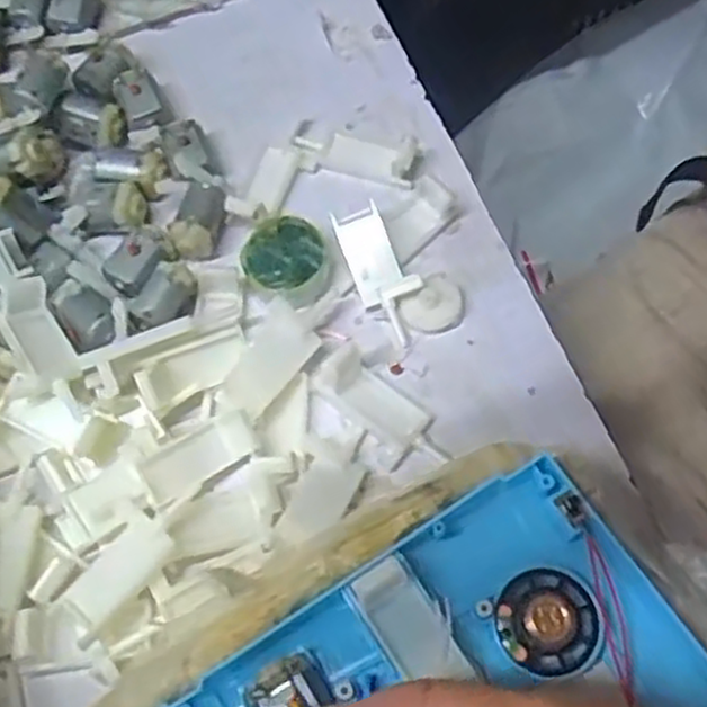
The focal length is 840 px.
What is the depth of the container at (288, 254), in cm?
32.6
